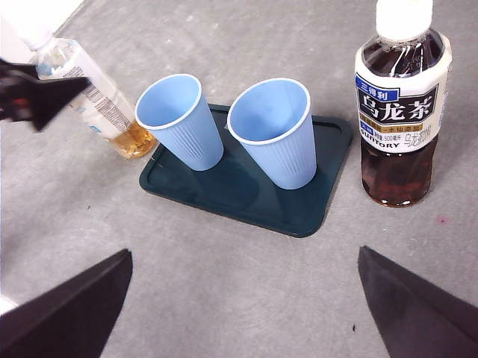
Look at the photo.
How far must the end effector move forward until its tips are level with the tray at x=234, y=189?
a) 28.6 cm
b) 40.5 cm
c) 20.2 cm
a

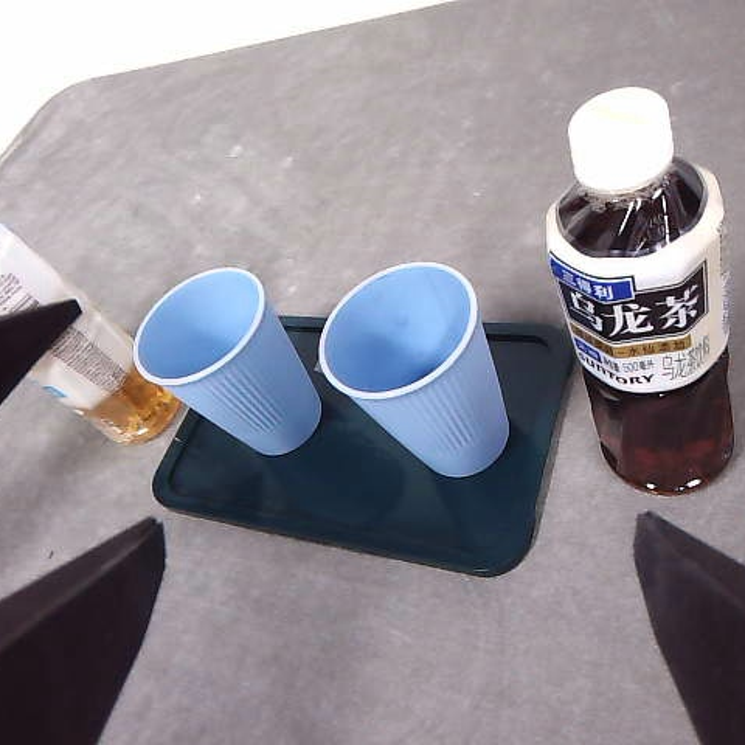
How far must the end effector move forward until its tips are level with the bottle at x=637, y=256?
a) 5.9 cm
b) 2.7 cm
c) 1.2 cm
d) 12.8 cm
d

